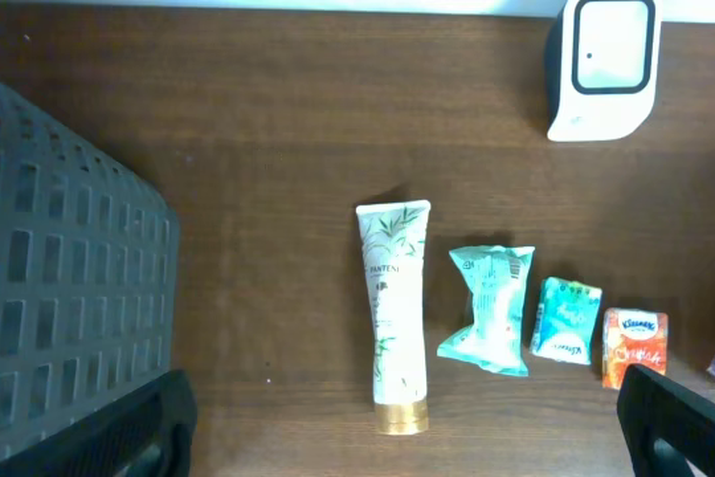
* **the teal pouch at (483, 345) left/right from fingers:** 65 millimeters right.
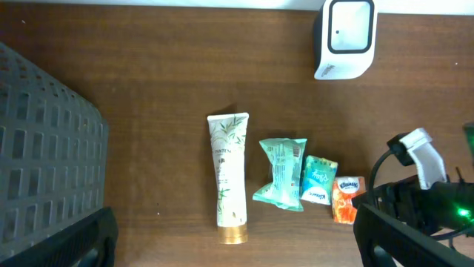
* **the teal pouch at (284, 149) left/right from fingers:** 77 millimeters right.
